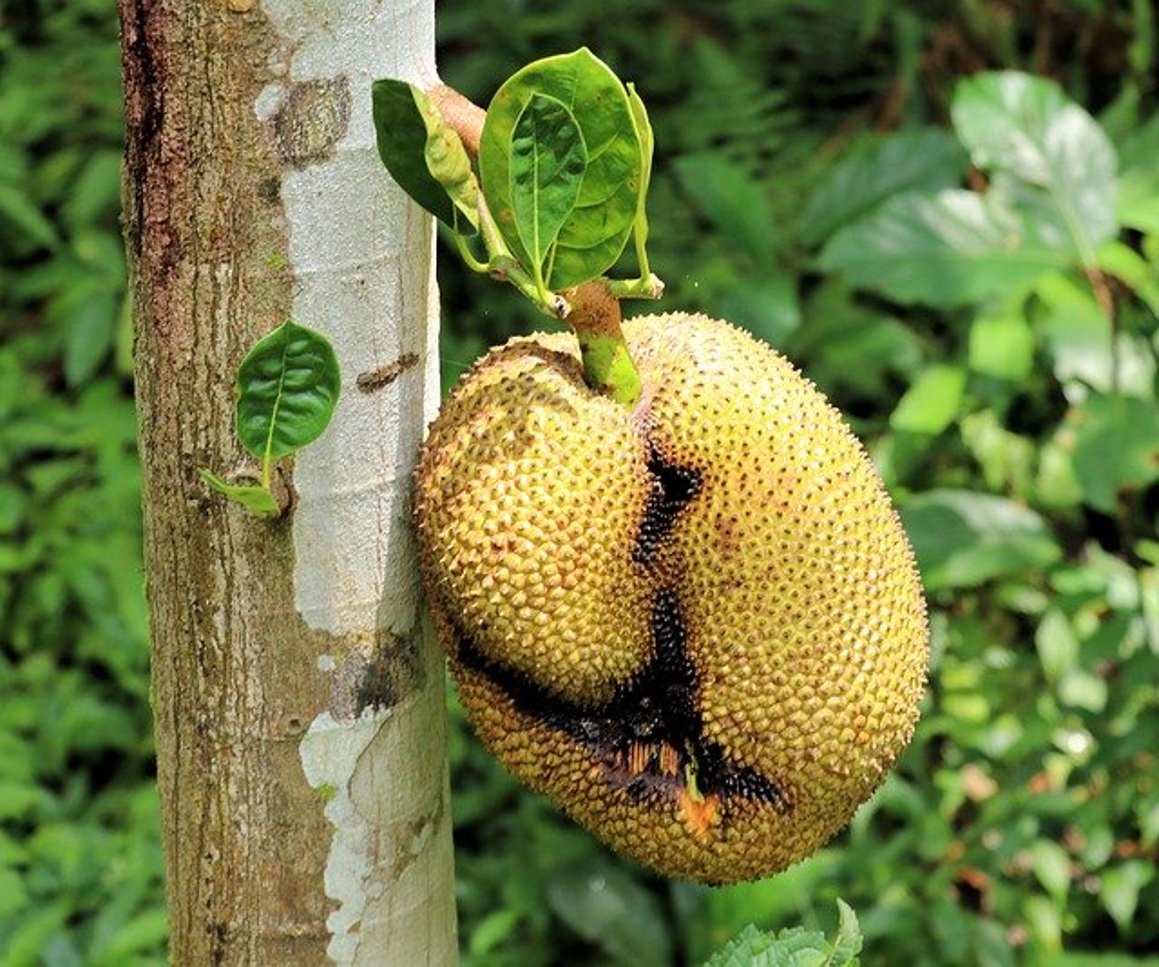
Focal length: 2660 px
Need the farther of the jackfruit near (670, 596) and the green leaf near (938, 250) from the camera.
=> The green leaf is the more distant one.
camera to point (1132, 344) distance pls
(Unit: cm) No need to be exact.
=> It's 216 cm away.
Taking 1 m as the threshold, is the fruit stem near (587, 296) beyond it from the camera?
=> yes
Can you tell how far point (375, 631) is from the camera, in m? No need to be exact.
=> About 1.22 m from the camera.
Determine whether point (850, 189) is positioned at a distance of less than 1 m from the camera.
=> no
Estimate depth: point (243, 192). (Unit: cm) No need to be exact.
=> About 114 cm.
